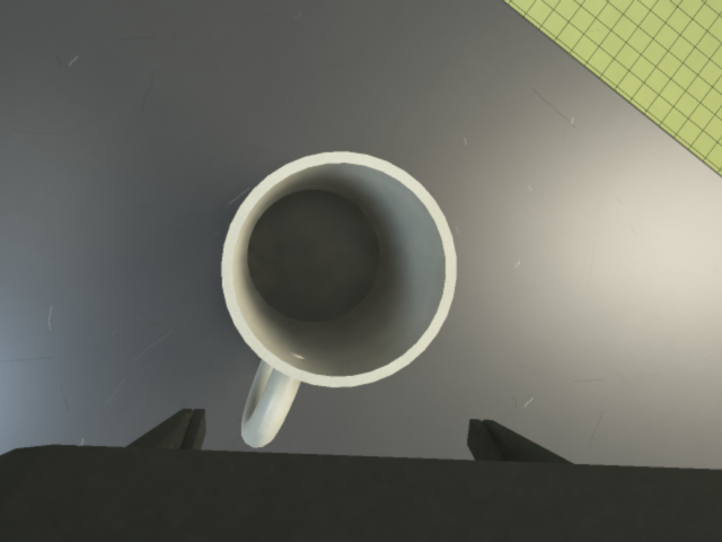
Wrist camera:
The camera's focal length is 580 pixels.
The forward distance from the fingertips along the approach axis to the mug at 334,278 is 14.9 cm.
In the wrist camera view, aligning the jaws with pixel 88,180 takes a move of 10.2 cm left and 3.5 cm up.
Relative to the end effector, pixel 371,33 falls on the right.
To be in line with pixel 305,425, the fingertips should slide 0.4 cm left.
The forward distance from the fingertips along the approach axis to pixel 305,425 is 14.0 cm.
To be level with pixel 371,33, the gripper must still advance 17.3 cm.
